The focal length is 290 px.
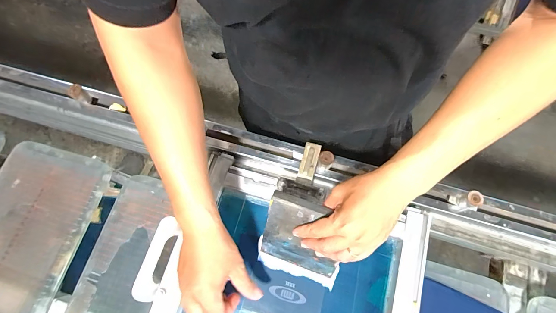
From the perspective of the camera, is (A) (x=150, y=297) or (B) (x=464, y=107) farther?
(A) (x=150, y=297)

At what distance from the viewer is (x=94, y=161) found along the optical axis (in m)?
0.531

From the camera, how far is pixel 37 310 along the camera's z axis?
44.6 cm

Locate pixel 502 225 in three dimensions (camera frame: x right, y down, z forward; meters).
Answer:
(0.356, 0.109, 0.453)

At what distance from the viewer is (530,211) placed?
0.468 metres

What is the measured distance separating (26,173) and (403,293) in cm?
67.0

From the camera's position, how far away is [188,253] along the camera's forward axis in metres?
0.361

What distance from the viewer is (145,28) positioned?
11.57 inches

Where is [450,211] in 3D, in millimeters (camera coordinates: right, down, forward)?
(290, 93, 479)

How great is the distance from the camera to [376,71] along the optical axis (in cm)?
30.2

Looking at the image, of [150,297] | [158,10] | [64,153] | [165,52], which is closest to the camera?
[158,10]

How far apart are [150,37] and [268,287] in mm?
381

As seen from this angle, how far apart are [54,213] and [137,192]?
14.5 centimetres

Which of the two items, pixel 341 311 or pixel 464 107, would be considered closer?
pixel 464 107

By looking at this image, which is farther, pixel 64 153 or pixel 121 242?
pixel 64 153

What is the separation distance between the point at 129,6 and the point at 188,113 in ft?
0.396

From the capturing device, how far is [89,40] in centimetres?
205.1

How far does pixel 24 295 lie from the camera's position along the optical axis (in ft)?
1.475

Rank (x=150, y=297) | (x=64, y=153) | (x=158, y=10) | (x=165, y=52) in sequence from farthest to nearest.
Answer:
1. (x=64, y=153)
2. (x=150, y=297)
3. (x=165, y=52)
4. (x=158, y=10)

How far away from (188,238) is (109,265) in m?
0.199

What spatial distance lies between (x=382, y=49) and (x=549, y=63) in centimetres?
15.3

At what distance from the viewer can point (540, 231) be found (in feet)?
1.512

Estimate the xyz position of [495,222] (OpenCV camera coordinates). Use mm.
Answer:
(347, 105, 456)
